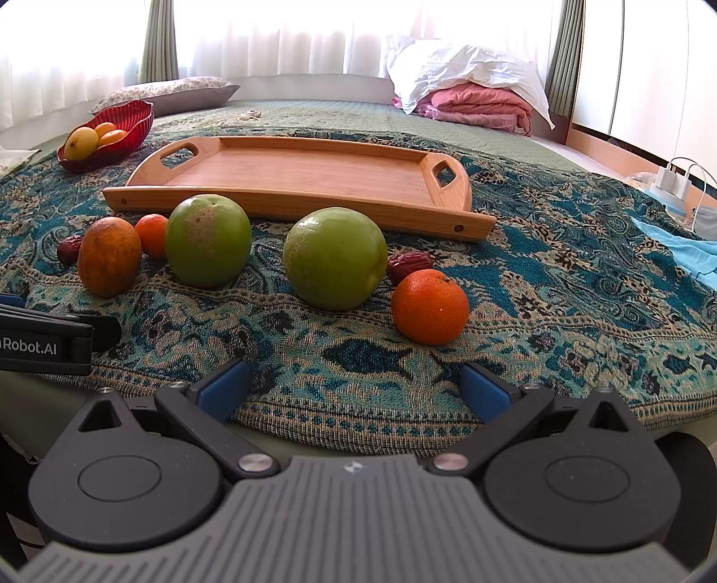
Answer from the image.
Is the width of the green apple under 0.032 metres? Format: JSON
Answer:
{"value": false}
If the green apple seen at [334, 258] marks the destination, how far should the tangerine seen at [430, 307] travel left/right, up/down and forward/back as the camera sees it? In metres, please. Count right and down and forward as positive. Format: JSON
Answer:
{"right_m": -0.047, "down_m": -0.024, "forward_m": 0.009}
